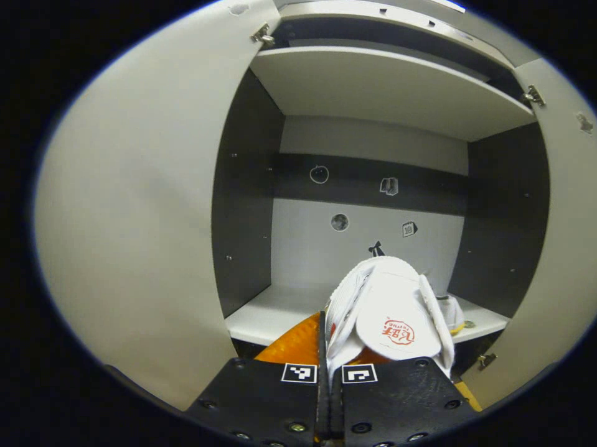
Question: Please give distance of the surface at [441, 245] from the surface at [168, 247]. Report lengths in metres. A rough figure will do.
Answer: roughly 0.51 metres

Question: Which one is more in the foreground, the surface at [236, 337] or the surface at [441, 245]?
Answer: the surface at [236, 337]

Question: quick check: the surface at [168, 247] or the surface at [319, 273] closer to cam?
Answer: the surface at [168, 247]

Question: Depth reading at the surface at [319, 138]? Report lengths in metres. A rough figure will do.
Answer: roughly 0.40 metres

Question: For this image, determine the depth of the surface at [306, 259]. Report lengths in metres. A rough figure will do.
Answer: roughly 0.43 metres

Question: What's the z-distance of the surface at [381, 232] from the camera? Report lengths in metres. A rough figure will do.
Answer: roughly 0.40 metres

